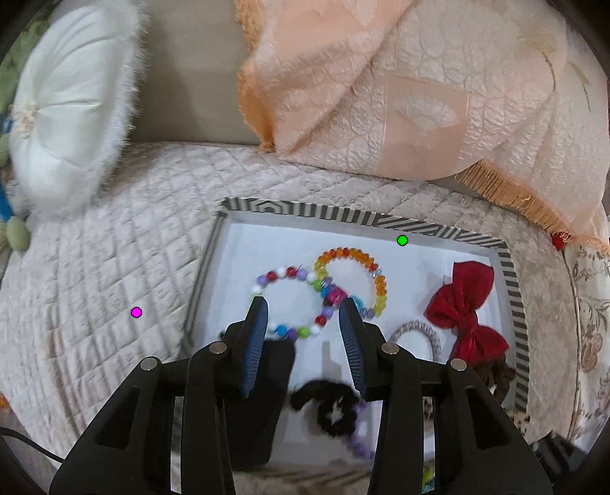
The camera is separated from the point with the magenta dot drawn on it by 7 in.
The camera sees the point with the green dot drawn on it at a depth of 9 in.
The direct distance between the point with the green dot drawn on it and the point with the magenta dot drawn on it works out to 11 in.
